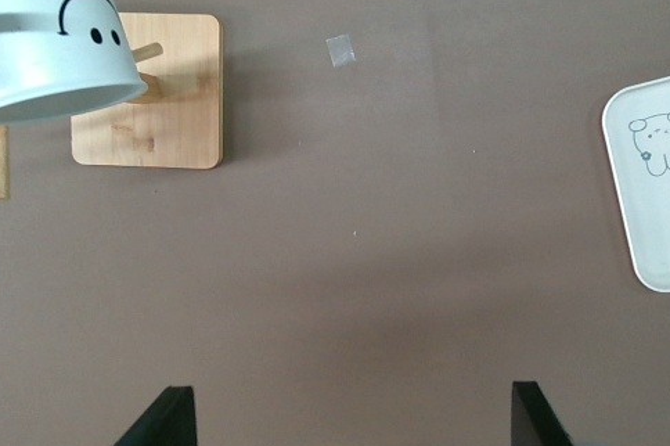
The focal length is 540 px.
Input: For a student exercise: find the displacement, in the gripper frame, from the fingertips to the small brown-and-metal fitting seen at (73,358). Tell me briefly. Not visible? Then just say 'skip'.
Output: skip
Input: At which pixel can you see the cup, and how far away, in inches? Not visible? Then just say 'skip'.
Output: (42,28), 11.2 in
